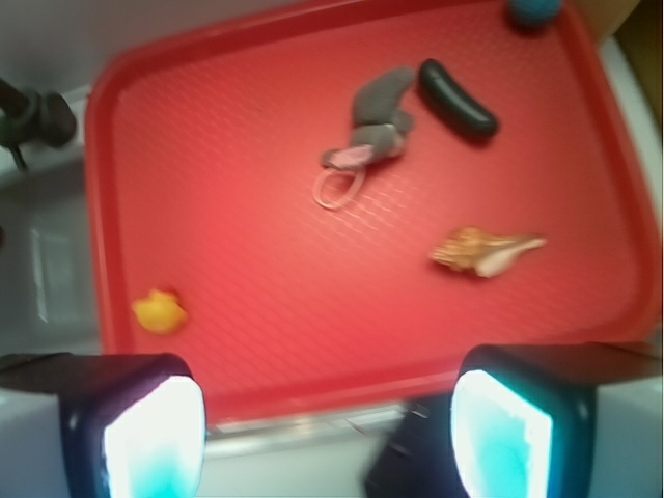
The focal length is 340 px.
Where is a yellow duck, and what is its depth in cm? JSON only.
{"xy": [160, 315], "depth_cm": 25.6}
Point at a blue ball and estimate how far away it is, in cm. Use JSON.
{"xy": [537, 18], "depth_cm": 25.7}
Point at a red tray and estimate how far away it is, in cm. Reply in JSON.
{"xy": [322, 310], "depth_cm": 26.1}
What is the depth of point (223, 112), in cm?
28.7
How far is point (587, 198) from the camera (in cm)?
25.0
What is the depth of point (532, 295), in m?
0.25
